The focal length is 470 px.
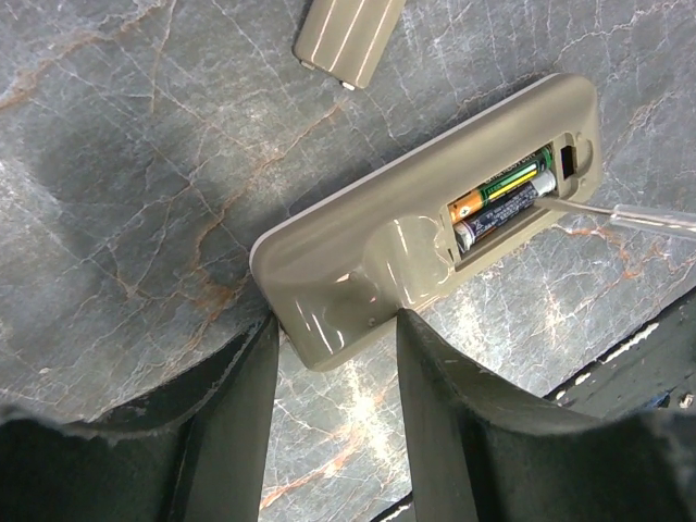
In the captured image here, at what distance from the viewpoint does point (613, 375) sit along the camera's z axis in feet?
0.869

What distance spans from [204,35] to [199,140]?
0.085ft

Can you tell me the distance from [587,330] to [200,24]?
0.221 meters

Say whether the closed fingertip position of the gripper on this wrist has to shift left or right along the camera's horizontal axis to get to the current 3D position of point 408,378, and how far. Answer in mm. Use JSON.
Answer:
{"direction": "right", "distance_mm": 19}

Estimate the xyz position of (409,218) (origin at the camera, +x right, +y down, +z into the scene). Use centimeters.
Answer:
(1.8, -1.3, 13.8)

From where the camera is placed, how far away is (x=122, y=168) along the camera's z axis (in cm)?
11.7

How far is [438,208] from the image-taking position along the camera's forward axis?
14.1 centimetres

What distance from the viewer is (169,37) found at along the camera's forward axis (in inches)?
4.43

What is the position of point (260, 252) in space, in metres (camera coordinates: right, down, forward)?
(-0.024, -0.002, 0.129)

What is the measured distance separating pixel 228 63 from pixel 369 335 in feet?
0.280

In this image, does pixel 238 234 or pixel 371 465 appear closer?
pixel 238 234

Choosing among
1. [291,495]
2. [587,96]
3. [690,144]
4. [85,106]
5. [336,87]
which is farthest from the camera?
[690,144]

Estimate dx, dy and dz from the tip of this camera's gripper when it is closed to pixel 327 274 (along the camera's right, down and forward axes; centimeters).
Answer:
(-0.2, -1.5, -1.8)

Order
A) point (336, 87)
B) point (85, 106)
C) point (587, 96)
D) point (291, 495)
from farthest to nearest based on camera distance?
point (291, 495) > point (587, 96) > point (336, 87) > point (85, 106)

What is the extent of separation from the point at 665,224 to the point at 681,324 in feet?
0.625

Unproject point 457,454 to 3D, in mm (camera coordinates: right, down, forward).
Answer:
(16, 29, 70)

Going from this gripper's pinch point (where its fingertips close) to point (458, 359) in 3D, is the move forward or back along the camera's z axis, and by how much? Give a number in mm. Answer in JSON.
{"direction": "back", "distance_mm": 48}

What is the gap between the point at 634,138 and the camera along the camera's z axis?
205mm

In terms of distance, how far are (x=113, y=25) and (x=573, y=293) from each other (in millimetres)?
210

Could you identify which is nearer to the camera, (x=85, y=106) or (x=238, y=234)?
(x=85, y=106)

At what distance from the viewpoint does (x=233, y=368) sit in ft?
0.314

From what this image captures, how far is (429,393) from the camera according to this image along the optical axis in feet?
0.297

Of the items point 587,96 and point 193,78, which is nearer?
point 193,78

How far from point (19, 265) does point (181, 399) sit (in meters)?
0.066

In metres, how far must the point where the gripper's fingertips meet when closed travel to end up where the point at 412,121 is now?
0.069

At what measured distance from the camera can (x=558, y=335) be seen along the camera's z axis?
22.9 cm

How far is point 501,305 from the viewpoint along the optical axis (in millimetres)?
202
